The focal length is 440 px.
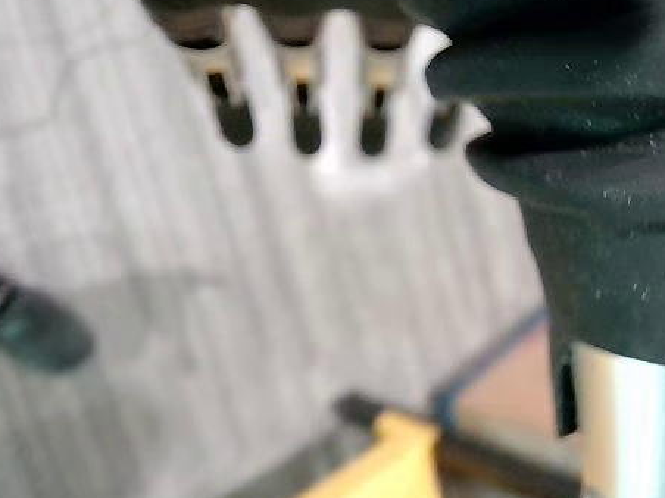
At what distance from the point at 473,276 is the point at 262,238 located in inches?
17.14

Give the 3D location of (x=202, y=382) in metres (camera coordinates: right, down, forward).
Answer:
(-0.166, 0.170, 0.570)

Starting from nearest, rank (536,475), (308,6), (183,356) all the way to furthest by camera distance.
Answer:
(308,6) < (536,475) < (183,356)

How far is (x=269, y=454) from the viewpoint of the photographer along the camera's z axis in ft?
2.012

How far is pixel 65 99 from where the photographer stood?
1.621 feet

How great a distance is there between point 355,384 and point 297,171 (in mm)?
339

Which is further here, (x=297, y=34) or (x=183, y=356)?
(x=183, y=356)

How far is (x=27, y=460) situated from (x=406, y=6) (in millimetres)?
586

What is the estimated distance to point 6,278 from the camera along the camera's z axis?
1.519 ft

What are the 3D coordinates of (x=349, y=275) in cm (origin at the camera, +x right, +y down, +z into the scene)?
(2.7, 4.1, 70.4)

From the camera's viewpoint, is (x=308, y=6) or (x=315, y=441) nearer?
(x=308, y=6)

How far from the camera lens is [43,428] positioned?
1.574ft

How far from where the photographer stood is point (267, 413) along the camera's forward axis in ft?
2.017

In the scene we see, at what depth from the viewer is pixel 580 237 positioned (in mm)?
61

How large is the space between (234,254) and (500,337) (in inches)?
21.56

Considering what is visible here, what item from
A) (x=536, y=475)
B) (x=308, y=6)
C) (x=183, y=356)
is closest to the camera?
(x=308, y=6)

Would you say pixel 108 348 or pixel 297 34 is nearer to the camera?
pixel 297 34

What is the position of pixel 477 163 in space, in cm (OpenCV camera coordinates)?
(2.4, -1.4, 7.3)

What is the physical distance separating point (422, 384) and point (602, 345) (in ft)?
2.445

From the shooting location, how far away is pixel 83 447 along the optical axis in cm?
49.9

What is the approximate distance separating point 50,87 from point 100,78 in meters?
0.054

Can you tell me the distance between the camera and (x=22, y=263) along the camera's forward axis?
47.1 centimetres

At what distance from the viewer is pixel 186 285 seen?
565 mm
